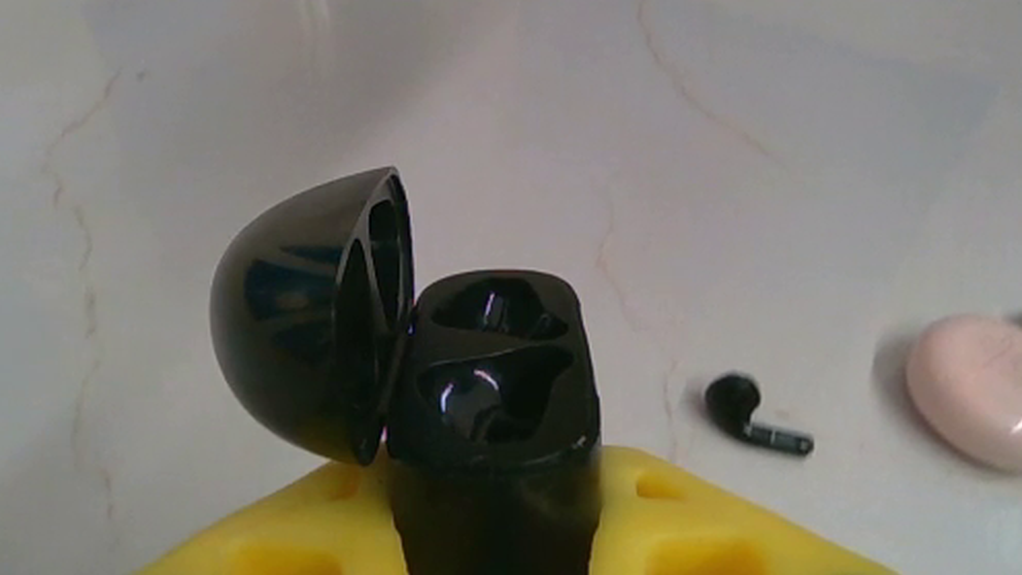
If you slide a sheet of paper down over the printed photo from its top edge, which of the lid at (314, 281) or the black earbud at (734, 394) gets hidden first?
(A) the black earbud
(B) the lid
(B) the lid
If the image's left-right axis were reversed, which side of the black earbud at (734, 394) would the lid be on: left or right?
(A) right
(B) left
(A) right
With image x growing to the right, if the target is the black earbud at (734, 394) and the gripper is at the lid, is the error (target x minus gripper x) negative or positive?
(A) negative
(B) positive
(B) positive
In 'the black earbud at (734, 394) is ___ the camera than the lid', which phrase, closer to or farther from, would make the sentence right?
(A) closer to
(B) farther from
(B) farther from
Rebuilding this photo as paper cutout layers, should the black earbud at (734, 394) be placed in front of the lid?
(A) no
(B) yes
(A) no
